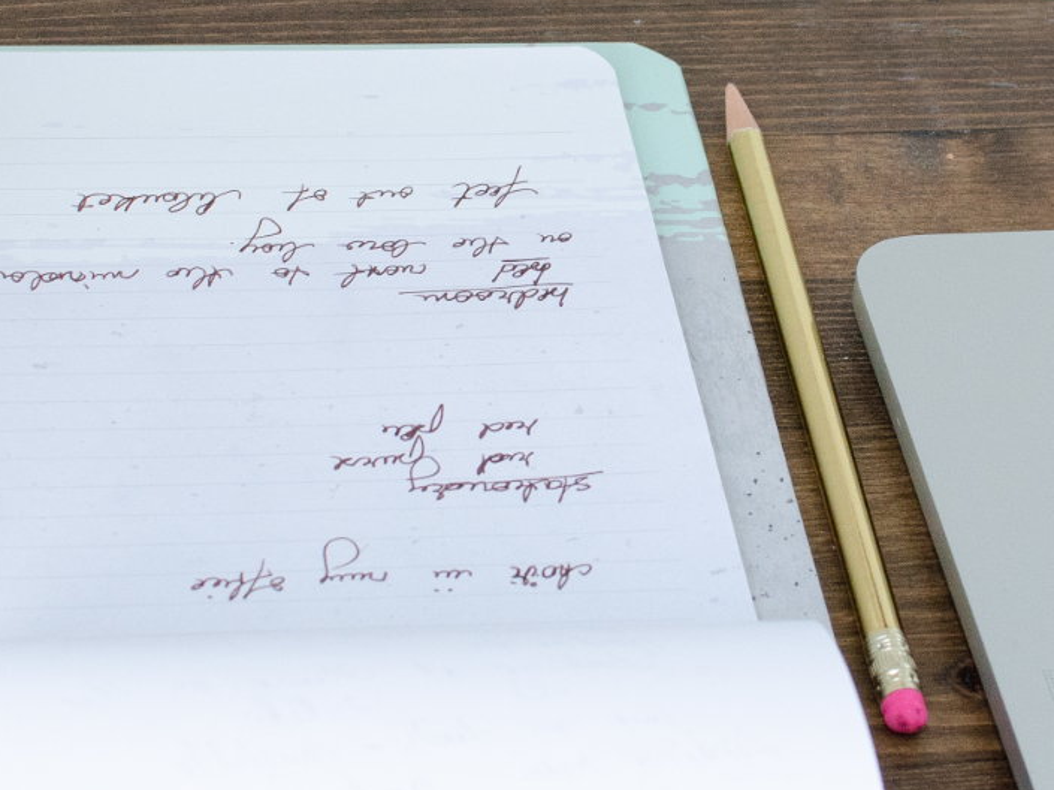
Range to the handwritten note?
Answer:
~0.521 m
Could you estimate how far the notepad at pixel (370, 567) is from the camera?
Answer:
~0.489 m
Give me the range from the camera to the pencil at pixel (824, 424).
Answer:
~0.524 m
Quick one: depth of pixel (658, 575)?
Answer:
~0.494 m
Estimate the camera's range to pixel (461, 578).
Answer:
~0.489 m
